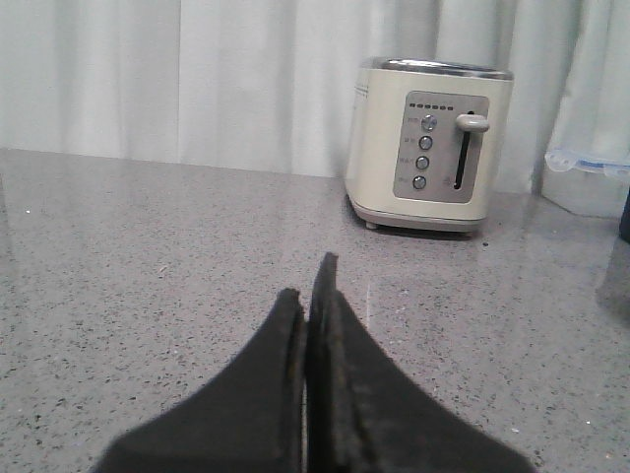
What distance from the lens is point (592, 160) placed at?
2.207 feet

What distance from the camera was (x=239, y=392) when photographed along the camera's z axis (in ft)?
0.224

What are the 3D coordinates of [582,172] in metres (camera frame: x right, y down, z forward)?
(0.362, -0.059, 0.664)

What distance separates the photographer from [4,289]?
349mm

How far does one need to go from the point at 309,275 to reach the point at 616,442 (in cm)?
23.6

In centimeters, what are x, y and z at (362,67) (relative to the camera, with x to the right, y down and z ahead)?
(5.5, -17.4, 56.9)

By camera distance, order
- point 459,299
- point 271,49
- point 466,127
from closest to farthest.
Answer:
point 459,299 → point 466,127 → point 271,49

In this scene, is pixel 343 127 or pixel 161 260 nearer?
pixel 161 260

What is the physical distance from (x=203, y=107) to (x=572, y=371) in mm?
608

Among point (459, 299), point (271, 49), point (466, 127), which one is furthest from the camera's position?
point (271, 49)

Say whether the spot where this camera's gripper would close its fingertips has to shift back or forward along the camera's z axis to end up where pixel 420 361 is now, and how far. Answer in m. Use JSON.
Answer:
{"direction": "forward", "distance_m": 0.187}

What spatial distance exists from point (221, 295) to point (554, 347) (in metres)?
0.237

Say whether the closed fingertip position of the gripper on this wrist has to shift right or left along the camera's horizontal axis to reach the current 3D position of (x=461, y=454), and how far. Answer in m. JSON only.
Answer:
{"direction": "right", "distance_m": 0.016}

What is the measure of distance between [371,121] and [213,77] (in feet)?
1.071

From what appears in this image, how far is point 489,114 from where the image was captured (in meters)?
0.481

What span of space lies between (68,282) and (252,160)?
0.435m

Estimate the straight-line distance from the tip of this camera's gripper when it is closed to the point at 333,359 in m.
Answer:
0.036

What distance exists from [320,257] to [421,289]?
9.9 centimetres

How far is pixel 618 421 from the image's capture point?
0.265 meters

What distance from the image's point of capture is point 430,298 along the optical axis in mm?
389

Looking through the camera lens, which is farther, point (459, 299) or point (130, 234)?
point (130, 234)

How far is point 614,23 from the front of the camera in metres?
0.685

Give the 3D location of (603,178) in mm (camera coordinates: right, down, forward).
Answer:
(384, -50, 653)

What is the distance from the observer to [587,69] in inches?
27.98

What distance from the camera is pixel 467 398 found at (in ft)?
0.897

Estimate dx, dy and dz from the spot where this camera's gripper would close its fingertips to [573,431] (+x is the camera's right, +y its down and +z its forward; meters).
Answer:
(0.135, 0.078, 0.139)

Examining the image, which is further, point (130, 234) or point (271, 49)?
point (271, 49)
